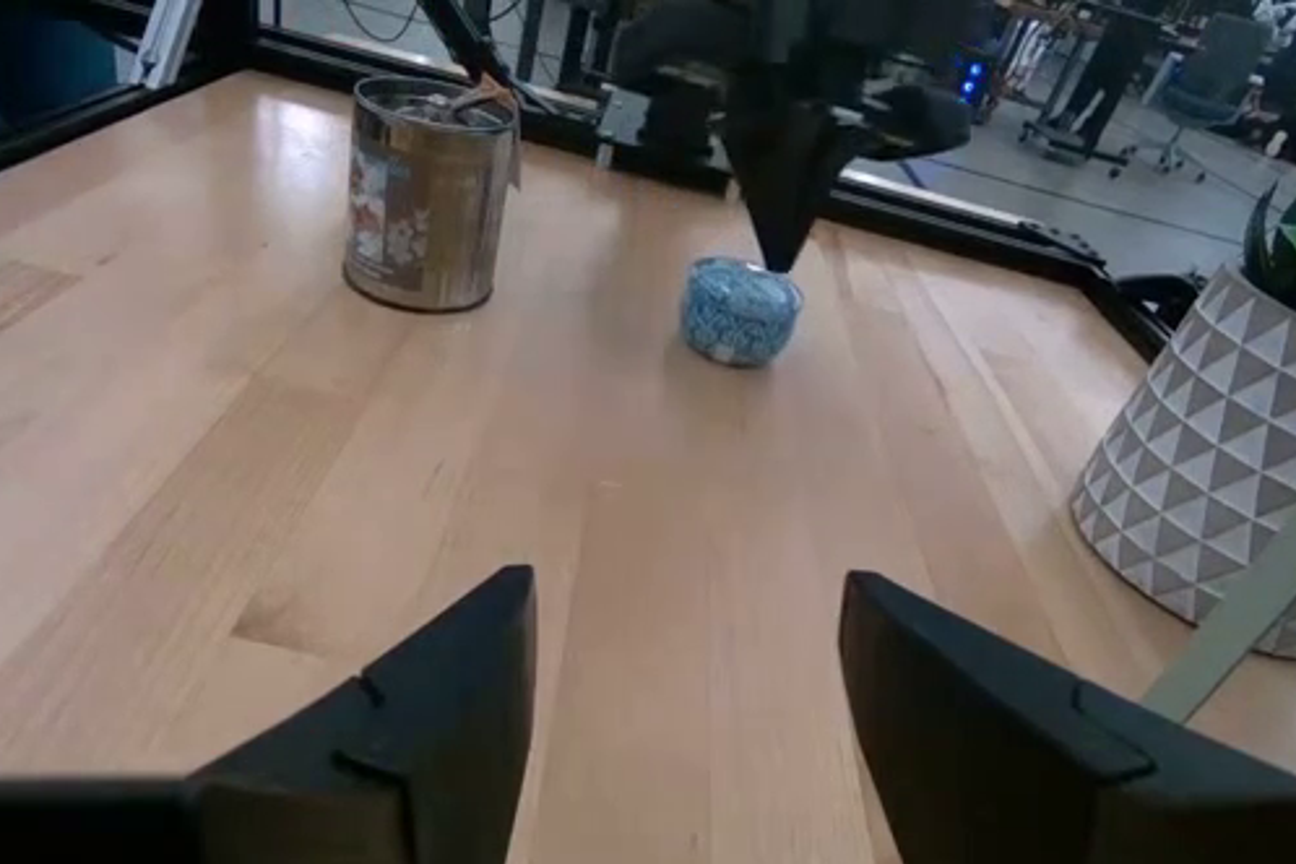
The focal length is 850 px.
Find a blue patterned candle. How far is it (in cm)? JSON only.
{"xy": [740, 308], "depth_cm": 42.6}
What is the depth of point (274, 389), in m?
0.339
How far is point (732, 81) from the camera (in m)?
0.388
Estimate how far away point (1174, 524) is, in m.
0.346
